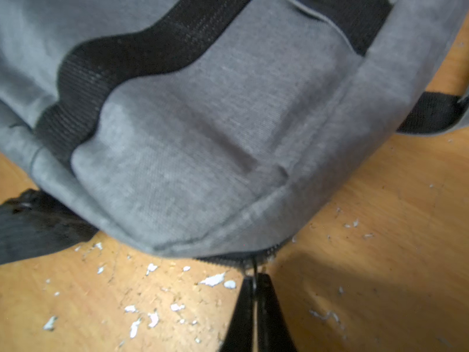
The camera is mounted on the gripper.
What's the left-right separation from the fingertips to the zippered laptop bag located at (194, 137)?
2.0 cm left
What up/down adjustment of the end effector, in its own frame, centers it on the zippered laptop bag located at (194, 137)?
6.7 cm up
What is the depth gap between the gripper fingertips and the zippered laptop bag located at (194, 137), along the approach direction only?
0.8 cm
